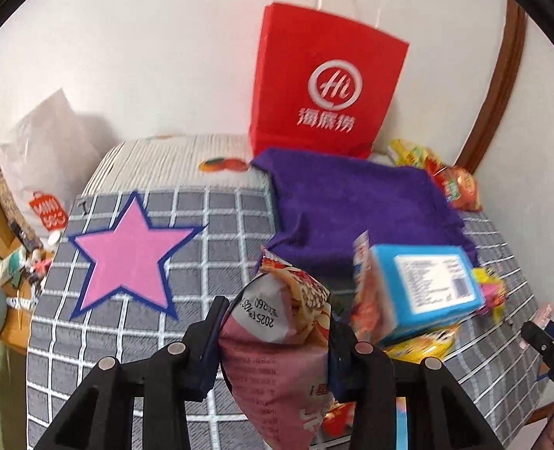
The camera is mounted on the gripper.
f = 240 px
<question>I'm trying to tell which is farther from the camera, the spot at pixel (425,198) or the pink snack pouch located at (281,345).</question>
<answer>the spot at pixel (425,198)</answer>
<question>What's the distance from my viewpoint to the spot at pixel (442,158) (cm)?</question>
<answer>around 61 centimeters</answer>
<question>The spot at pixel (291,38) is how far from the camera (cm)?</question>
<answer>around 25 centimeters</answer>
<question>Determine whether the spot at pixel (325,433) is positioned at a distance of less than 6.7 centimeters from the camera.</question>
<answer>nope</answer>
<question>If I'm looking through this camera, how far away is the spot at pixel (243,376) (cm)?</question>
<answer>around 8 centimeters</answer>
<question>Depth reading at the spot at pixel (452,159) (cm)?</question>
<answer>around 62 centimeters</answer>
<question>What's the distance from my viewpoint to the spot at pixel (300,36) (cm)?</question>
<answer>around 25 centimeters</answer>
